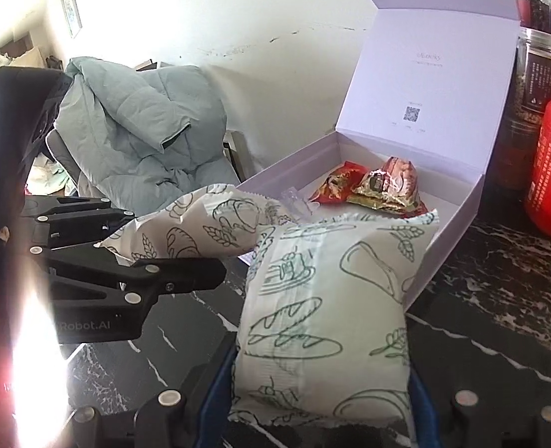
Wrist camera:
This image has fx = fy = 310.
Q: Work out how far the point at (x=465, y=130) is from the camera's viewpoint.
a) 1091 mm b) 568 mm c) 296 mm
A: c
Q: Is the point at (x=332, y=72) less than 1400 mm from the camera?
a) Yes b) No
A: a
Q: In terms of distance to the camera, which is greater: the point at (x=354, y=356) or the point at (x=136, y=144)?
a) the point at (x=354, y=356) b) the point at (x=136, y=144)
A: b
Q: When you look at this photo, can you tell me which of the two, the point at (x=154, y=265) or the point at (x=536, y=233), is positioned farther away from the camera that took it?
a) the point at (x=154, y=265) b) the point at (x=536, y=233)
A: b
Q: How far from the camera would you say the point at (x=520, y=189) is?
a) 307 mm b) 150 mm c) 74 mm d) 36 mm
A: a
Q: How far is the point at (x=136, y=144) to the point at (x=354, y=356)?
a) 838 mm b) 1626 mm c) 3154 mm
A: a
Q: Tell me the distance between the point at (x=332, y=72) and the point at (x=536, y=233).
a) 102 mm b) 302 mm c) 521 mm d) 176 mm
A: c
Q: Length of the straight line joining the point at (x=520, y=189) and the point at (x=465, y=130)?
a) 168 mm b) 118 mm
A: b
